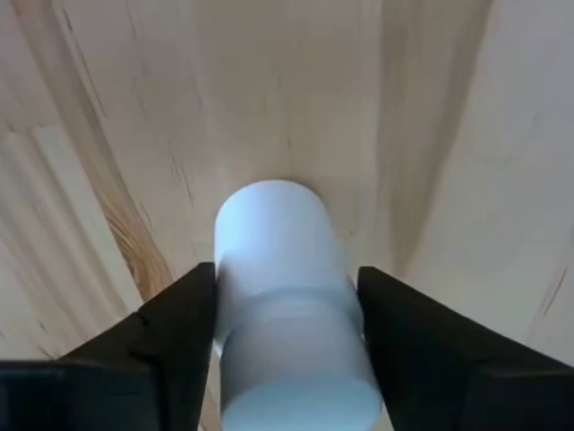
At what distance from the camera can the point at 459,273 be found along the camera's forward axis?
0.185 metres

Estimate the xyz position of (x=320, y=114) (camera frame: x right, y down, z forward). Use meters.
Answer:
(0.010, -0.032, 0.126)

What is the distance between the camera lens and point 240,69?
0.370 ft

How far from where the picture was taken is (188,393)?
2.96 inches

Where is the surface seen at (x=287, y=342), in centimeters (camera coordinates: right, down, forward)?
(0.0, 2.6, 8.1)

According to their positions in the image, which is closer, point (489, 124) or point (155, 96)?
point (155, 96)

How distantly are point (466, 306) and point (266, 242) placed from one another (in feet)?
0.454

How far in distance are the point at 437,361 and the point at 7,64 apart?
0.416 ft

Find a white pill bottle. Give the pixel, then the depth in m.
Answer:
(279, 257), 0.100 m

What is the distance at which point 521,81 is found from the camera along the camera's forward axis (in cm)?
13.4

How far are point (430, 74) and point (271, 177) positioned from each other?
6.0 centimetres

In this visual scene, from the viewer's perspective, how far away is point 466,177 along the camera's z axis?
0.503 ft

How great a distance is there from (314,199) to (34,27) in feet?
0.309

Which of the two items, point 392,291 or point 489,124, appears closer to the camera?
point 392,291

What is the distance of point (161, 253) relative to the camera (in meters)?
0.148

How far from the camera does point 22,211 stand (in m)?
0.127

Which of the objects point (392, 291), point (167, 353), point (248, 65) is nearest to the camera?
point (167, 353)

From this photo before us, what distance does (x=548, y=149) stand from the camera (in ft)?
0.498
